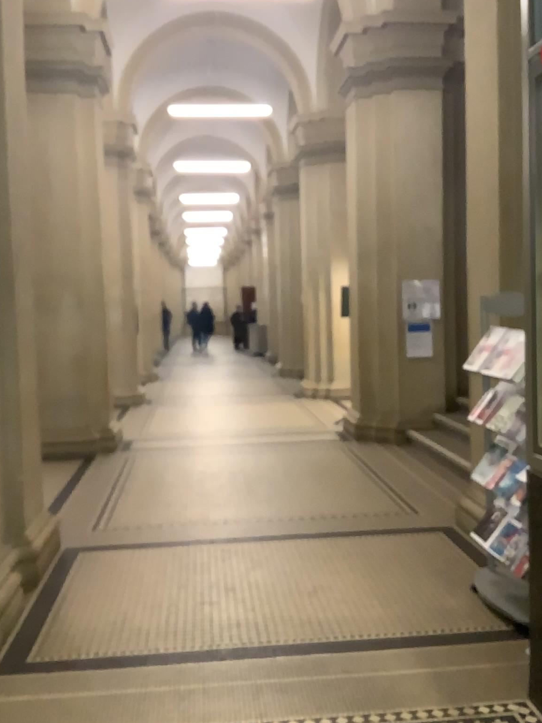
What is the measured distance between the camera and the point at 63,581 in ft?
14.2

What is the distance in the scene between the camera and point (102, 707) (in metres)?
3.02

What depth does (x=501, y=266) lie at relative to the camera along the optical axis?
15.2 ft

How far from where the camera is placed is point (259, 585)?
166 inches

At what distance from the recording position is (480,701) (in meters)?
3.00

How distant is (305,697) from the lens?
10.0 feet

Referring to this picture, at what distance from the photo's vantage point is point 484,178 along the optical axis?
4752 mm

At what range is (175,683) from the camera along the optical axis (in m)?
3.19

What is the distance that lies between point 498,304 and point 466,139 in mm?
1350

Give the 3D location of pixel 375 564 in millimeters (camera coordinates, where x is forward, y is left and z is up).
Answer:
(4487, -613, -1187)

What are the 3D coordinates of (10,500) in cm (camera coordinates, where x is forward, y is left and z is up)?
(438, 150, -80)

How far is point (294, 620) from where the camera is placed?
3762 mm

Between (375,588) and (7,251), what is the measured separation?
2758mm

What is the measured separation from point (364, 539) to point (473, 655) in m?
1.58

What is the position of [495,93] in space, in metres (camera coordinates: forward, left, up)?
(4.63, -1.38, 1.65)

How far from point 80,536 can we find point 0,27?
318 centimetres
